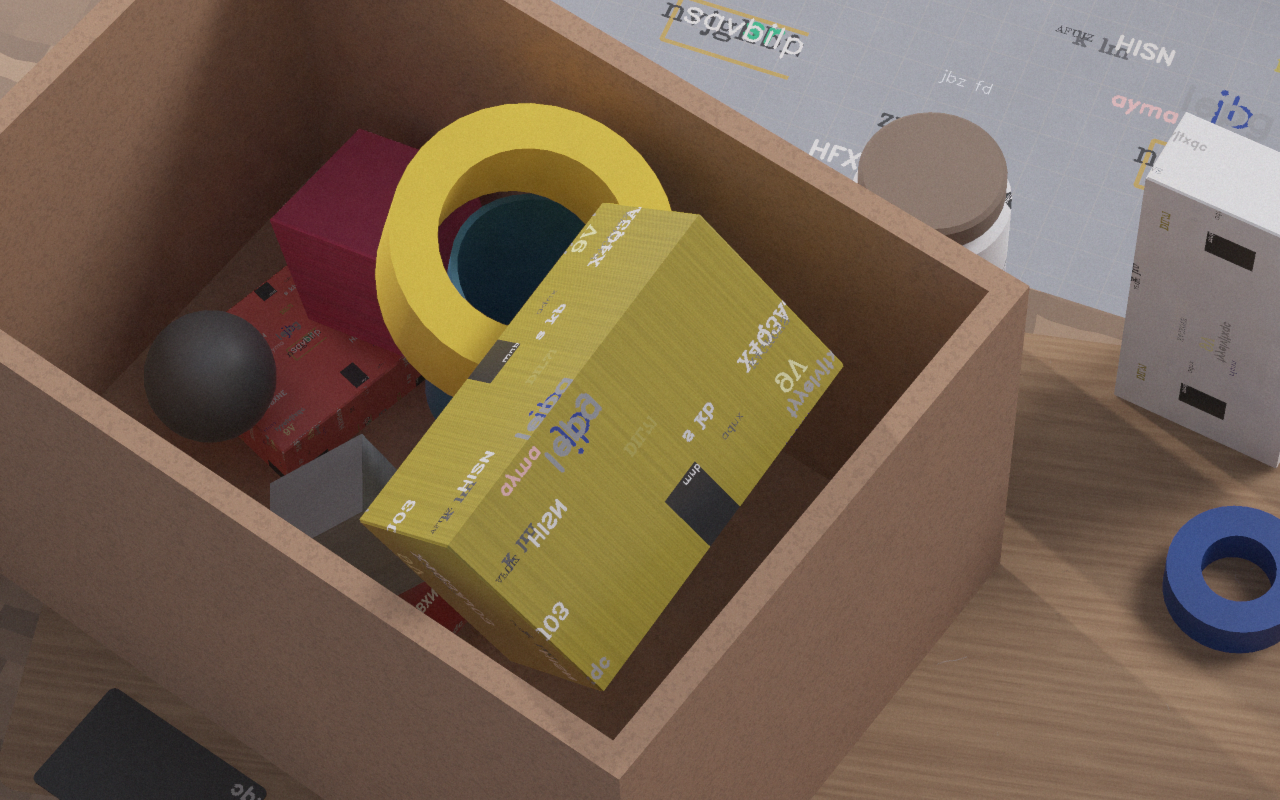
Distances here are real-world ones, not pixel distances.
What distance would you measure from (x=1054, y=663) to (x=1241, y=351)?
154 millimetres

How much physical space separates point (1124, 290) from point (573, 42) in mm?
1092

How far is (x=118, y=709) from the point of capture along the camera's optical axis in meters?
1.670

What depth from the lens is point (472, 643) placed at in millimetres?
1680

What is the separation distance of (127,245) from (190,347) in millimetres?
65

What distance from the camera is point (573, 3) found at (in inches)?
107.97

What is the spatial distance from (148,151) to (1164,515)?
46.4 centimetres

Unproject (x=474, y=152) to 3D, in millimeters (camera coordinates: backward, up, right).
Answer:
(-1549, 97, -65)

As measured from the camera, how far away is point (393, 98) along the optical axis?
5.632 ft

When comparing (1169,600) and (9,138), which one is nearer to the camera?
(9,138)

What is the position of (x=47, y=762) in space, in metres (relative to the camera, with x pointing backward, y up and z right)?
(-1.658, -0.153, -0.250)

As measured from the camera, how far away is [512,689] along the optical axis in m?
1.424

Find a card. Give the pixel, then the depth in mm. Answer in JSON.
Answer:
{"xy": [138, 760], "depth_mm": 1657}

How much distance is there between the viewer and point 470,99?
1.670 m

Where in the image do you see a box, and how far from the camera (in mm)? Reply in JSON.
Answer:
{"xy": [603, 442], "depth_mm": 1452}

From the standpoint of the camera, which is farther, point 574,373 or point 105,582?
point 105,582

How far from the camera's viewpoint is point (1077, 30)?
271.9 cm

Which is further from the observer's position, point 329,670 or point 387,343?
point 387,343

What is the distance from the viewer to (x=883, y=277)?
1.553 metres
